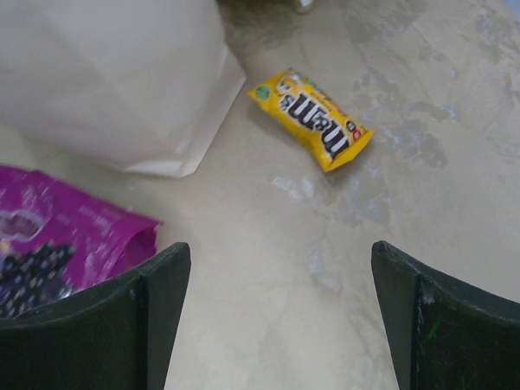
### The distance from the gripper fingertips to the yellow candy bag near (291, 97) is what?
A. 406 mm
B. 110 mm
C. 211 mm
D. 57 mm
C

